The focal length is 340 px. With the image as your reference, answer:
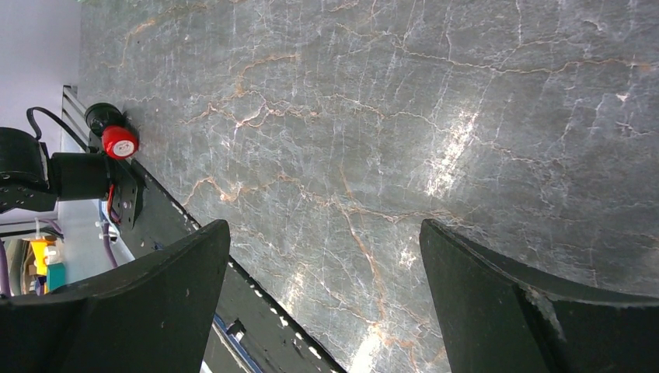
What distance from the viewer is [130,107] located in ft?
1.400

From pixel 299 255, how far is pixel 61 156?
14.52 inches

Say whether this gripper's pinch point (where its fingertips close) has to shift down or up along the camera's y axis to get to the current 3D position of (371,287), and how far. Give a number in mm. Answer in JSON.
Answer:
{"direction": "down", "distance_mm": 42}

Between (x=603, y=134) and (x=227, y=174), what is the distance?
0.825ft

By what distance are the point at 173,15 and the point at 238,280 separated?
271 millimetres

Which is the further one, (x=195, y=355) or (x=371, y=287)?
(x=371, y=287)

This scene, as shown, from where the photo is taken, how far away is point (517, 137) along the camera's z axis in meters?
0.144

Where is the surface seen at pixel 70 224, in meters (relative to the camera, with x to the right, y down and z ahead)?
(-0.500, 0.072, 0.646)

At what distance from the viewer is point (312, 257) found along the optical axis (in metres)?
0.228

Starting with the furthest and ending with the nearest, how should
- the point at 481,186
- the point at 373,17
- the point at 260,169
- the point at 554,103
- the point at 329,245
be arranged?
the point at 260,169, the point at 329,245, the point at 373,17, the point at 481,186, the point at 554,103

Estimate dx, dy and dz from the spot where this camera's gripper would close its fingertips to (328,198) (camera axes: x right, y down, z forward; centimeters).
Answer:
(0.2, -1.0, 6.6)

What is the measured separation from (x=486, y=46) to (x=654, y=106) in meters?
0.065

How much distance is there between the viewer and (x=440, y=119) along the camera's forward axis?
6.52 inches

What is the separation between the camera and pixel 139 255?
0.416 metres

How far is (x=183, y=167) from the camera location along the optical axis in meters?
0.342

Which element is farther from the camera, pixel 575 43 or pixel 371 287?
pixel 371 287

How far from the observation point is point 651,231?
118 millimetres

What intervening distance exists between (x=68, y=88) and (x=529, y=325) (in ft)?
2.610

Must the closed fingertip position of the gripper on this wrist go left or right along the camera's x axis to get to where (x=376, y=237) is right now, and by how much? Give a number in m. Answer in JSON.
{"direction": "right", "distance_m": 0.030}

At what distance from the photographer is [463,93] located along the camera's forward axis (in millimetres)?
157

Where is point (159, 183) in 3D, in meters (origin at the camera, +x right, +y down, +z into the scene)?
(-0.190, -0.004, 0.379)

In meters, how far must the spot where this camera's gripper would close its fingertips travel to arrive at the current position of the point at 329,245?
0.071

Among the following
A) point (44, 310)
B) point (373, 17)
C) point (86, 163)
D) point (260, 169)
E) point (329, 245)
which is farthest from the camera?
point (86, 163)

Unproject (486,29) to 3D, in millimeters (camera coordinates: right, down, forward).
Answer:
(71, -71, 149)

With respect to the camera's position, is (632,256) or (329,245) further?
(329,245)

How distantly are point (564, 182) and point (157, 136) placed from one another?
0.380m

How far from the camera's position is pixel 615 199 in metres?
0.124
